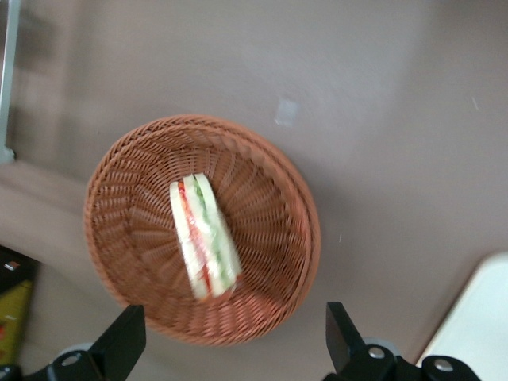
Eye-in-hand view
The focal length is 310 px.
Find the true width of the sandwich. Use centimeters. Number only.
5.5

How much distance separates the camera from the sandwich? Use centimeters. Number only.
33.4

